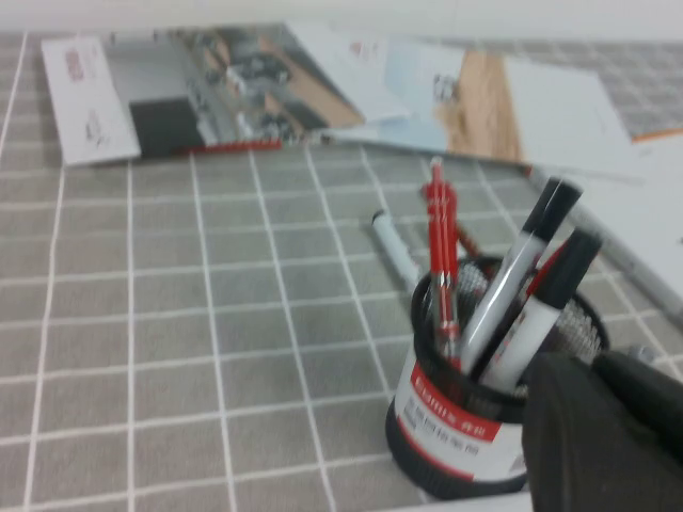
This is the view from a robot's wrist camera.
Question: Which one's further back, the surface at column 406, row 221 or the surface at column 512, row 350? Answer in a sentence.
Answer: The surface at column 406, row 221 is the farther one.

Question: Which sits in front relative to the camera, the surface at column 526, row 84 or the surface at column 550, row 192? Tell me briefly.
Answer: Looks like the surface at column 550, row 192.

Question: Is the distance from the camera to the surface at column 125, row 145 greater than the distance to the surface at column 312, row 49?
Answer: no

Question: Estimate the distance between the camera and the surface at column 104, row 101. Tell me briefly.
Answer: Looks like 540 mm.

